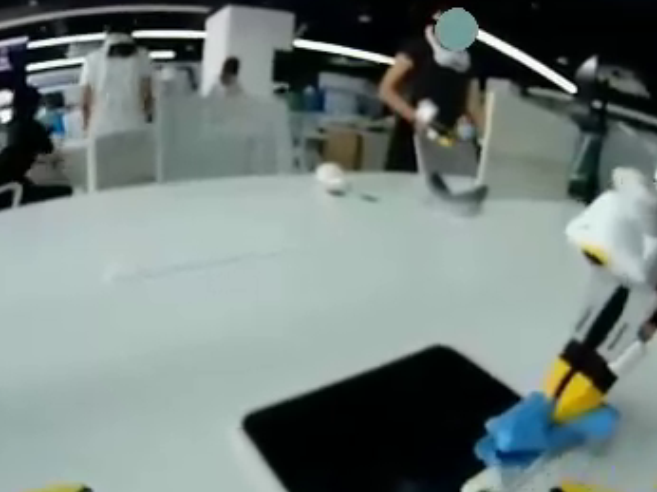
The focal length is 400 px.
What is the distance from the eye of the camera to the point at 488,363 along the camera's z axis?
37.6 cm

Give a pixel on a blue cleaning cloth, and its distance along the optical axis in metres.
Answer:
(545, 430), 0.252 metres

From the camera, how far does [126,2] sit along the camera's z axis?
4131 mm

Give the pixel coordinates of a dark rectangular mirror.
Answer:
(394, 458)

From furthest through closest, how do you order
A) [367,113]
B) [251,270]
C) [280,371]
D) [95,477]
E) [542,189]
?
[367,113], [542,189], [251,270], [280,371], [95,477]

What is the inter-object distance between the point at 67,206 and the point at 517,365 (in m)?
0.97

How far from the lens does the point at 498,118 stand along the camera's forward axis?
1.18m

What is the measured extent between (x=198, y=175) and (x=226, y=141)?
0.14 m

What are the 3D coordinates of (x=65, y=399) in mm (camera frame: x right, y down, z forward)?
(-217, 118, 263)

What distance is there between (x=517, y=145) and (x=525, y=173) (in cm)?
13.0

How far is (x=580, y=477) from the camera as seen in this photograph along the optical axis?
9.12 inches

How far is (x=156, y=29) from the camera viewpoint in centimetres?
485.9

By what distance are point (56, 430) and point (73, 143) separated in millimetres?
2596

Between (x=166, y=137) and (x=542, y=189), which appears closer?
(x=166, y=137)

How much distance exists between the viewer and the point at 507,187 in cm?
131.1

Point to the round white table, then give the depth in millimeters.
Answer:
(118, 325), 379 millimeters

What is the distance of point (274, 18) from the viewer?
4924 millimetres

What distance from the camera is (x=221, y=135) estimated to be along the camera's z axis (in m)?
1.19

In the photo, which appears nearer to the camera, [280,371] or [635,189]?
[635,189]

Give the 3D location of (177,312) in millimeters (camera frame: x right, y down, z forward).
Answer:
(-165, 69, 416)
